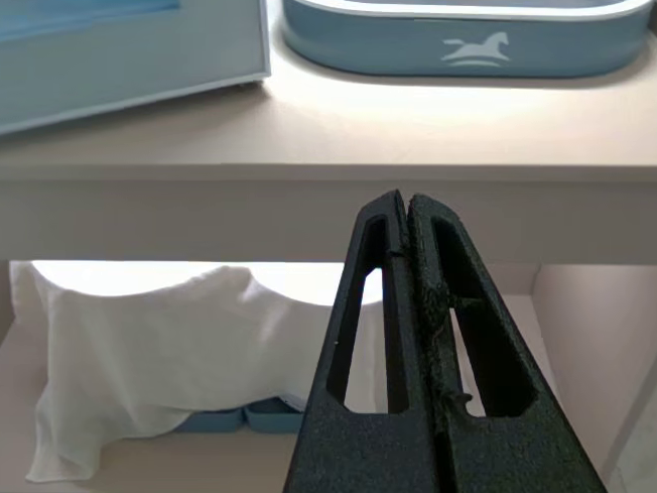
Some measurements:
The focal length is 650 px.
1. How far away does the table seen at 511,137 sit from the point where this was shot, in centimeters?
48.6 centimetres
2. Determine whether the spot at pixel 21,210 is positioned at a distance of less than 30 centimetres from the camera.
No
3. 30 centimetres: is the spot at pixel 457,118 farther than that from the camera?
Yes
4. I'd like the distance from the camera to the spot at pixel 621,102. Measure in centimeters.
52.3 centimetres
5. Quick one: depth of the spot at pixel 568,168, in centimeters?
46.1 centimetres
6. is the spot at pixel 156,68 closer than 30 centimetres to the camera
No
